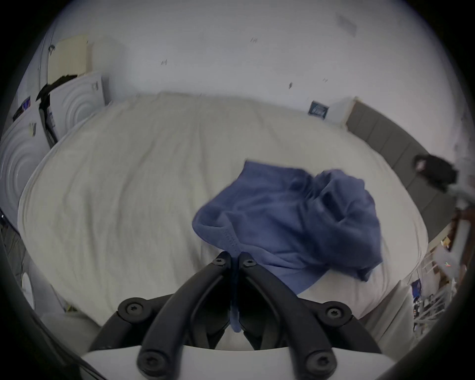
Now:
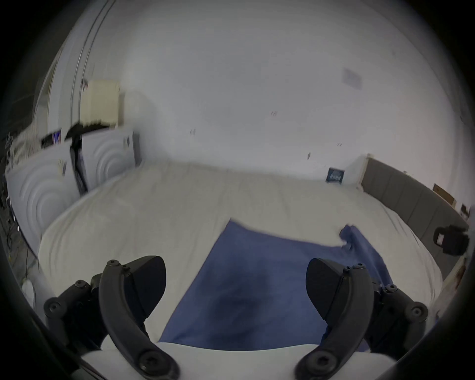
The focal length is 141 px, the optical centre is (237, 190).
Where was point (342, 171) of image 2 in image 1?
[326, 108]
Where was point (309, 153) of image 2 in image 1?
[291, 83]
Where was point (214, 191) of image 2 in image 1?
[181, 108]
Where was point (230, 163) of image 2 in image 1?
[203, 89]
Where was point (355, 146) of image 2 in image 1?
[343, 86]
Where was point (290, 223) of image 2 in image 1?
[262, 131]
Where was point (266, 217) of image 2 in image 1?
[234, 125]
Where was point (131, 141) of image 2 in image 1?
[100, 84]
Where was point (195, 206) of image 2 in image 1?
[158, 119]
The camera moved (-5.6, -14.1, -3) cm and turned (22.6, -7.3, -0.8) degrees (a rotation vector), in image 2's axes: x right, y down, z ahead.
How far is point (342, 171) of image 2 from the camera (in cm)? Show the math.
Match in image 1: (326, 108)
Lens distortion: too large to triangulate
Estimated depth ≈ 105.9 cm
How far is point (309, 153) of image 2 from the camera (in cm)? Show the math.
Match in image 1: (291, 83)
Lens distortion: too large to triangulate
Estimated depth ≈ 104.5 cm
